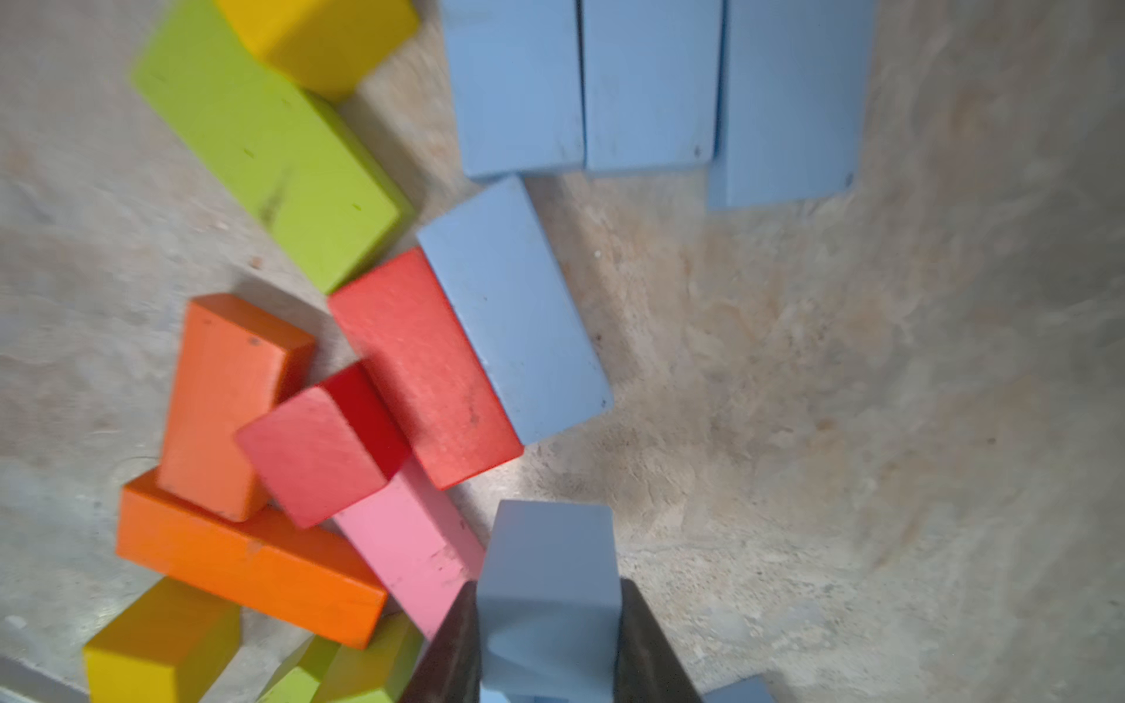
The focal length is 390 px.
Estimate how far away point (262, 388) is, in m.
0.112
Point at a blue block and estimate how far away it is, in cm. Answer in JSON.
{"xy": [486, 247], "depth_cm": 9.8}
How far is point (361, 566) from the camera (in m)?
0.137
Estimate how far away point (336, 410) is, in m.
0.097
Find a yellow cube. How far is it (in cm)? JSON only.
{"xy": [322, 42], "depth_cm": 8.3}
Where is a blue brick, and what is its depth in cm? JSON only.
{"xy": [510, 40], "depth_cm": 8.6}
